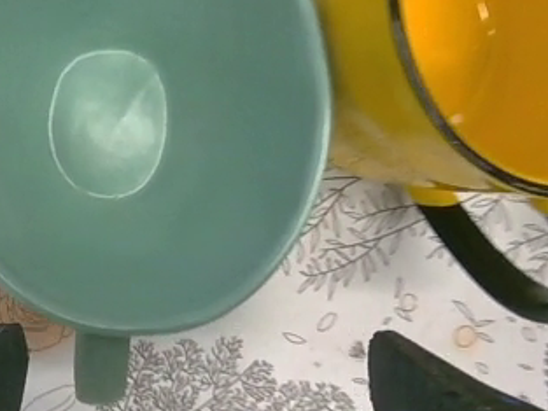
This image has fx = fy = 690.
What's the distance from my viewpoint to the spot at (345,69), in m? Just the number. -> 0.153
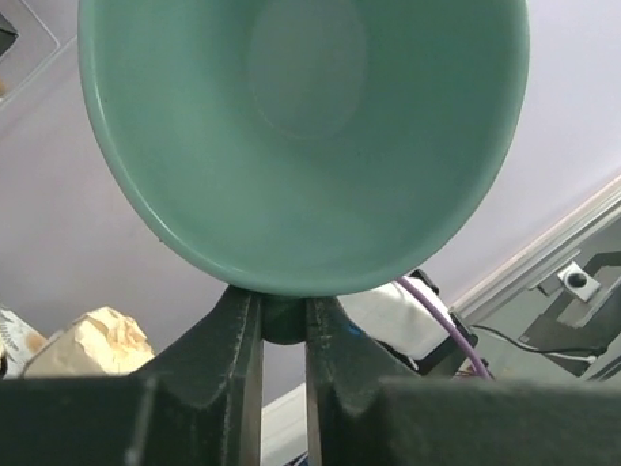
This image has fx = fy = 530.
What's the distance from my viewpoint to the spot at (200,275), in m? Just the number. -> 0.790
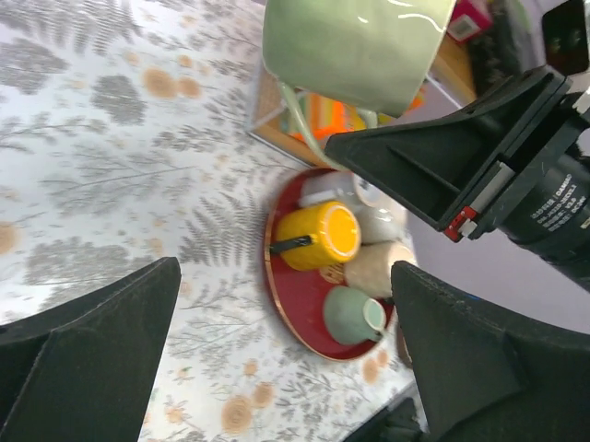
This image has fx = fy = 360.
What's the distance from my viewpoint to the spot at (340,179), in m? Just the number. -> 0.526
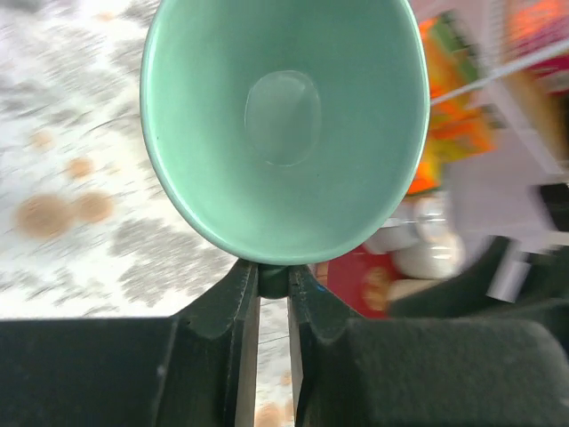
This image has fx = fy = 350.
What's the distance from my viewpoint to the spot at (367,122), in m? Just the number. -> 0.132
